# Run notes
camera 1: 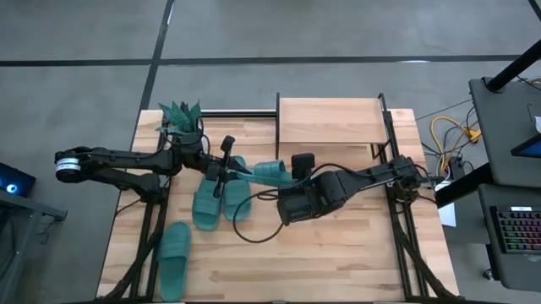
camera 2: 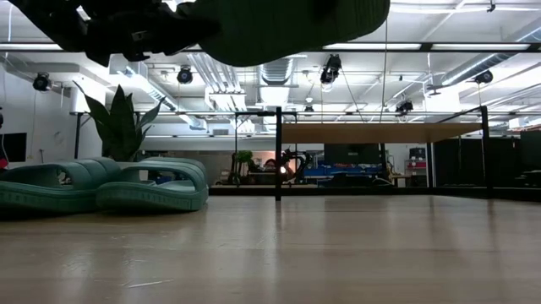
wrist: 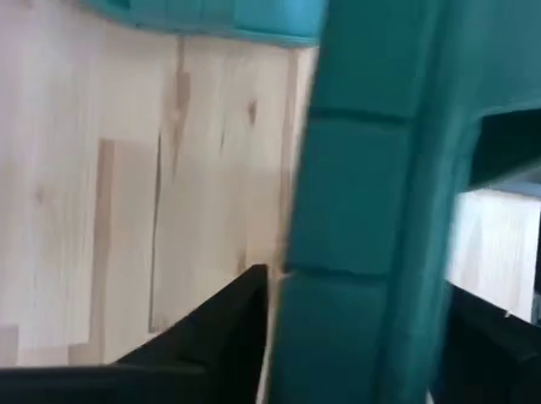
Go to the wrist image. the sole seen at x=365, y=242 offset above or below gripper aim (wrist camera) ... 2.8 cm up
